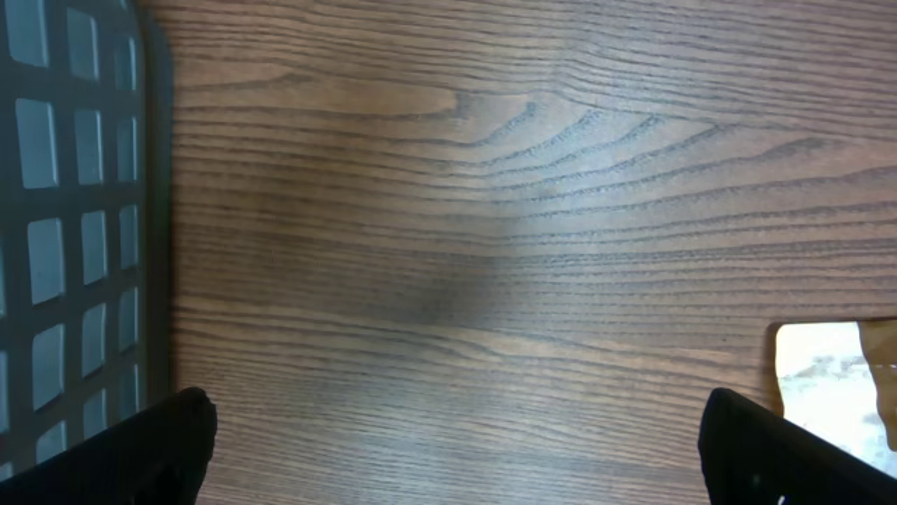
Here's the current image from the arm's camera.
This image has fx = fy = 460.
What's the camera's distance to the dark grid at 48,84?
13.8 cm

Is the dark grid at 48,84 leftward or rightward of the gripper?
left

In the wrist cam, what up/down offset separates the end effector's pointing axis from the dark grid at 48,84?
5.8 cm up

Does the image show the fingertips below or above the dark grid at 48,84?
below

